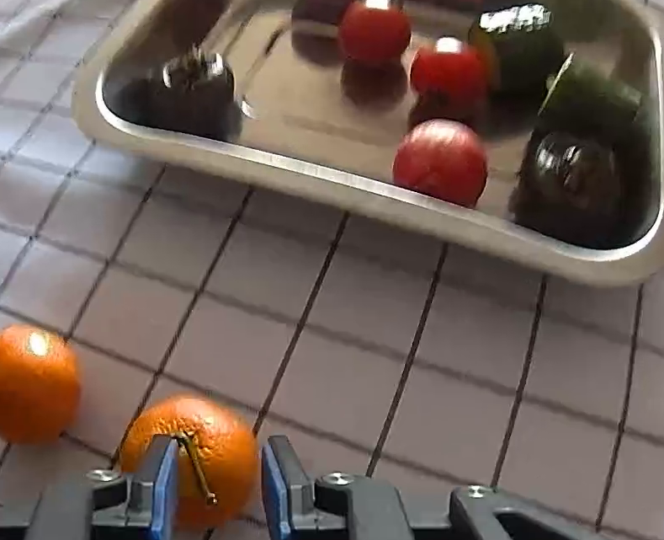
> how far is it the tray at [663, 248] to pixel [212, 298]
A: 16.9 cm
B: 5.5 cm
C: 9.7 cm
A
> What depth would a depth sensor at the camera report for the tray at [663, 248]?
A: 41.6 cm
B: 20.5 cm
B
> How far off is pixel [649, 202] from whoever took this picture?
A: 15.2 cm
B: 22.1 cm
B
